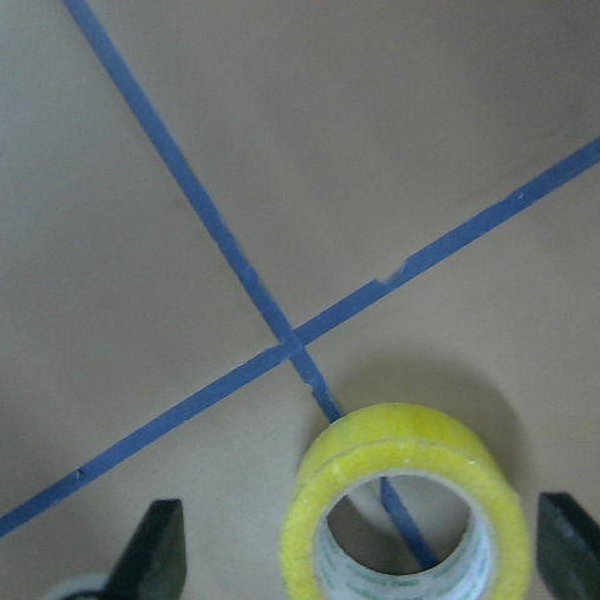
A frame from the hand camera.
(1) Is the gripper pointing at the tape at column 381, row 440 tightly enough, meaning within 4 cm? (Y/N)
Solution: Y
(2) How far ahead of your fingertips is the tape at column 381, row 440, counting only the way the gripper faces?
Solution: 0.10 m
